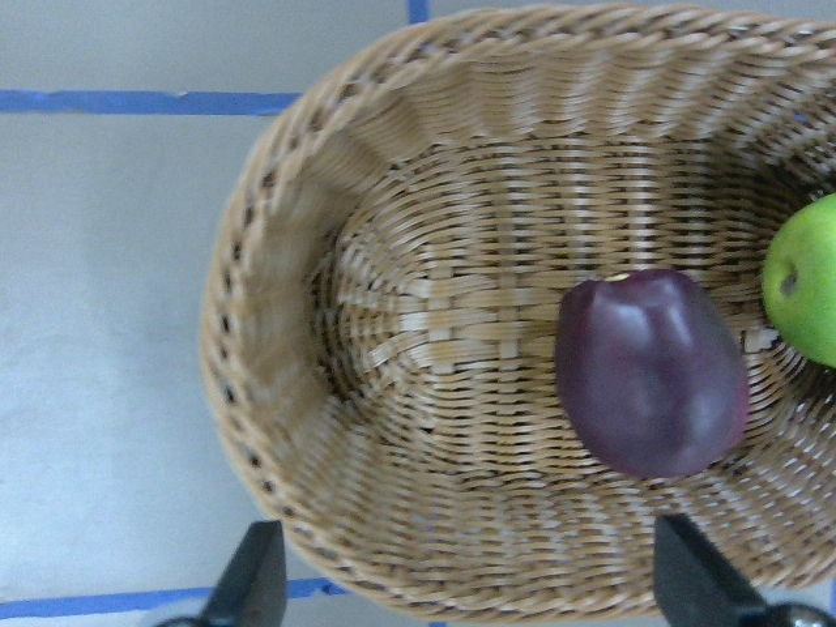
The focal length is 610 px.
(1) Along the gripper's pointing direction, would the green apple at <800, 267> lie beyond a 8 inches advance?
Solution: no
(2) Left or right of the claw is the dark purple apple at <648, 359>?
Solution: Pretty sure it's right.
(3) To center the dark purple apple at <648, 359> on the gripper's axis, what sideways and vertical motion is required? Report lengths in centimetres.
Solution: The sideways and vertical offset from the gripper's axis to the dark purple apple at <648, 359> is 7.8 centimetres to the right and 3.0 centimetres up.
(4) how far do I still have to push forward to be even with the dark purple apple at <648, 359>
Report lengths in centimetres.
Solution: It's 8.3 centimetres.
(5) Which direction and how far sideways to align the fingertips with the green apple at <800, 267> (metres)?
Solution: Roughly 0.153 metres to the right for the green apple at <800, 267>.
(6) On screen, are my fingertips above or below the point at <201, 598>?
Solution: In the camera image, the fingertips are above the point at <201, 598>.
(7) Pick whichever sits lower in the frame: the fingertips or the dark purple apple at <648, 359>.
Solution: In the frame, the fingertips appear lower than the dark purple apple at <648, 359>.
